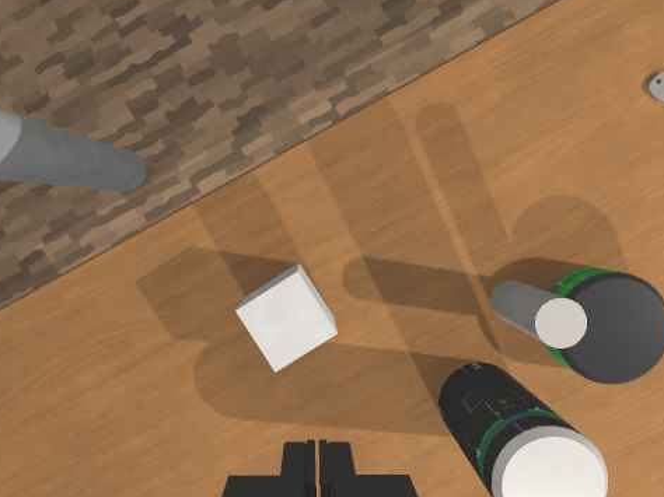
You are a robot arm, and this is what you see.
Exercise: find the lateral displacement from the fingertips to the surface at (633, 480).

My estimate is 26.4 centimetres to the right.

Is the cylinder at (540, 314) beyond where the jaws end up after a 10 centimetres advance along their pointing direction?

Yes.

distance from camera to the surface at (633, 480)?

The camera is 39.0 centimetres from the surface at (633, 480).

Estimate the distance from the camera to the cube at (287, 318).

34.0 centimetres from the camera.

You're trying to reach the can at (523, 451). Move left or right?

Right, no doubt.

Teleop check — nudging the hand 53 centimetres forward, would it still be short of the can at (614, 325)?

No.

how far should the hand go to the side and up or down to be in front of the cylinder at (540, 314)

Go 14.8 centimetres to the right and 1.4 centimetres up.

